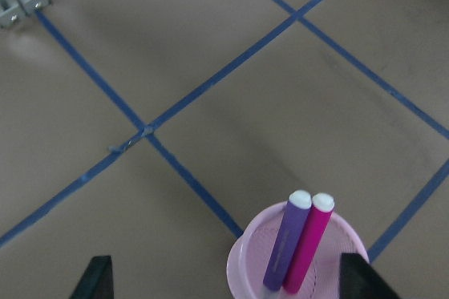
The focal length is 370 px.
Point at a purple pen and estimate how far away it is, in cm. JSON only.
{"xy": [298, 205], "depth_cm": 25.2}
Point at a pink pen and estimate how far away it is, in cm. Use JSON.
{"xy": [323, 204], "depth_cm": 25.0}
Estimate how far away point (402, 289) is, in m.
0.358
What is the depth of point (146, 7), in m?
0.431
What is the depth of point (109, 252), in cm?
35.0
